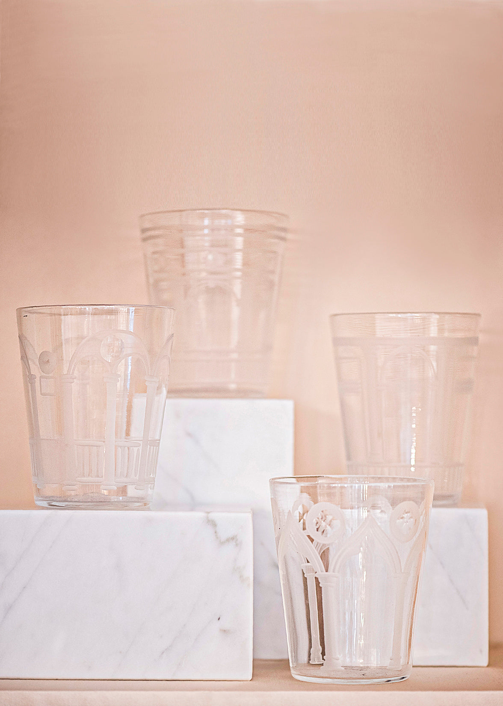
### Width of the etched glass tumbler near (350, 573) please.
71mm

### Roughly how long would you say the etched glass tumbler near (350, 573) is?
I'd put the etched glass tumbler near (350, 573) at 105mm.

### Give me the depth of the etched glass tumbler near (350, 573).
627mm, roughly.

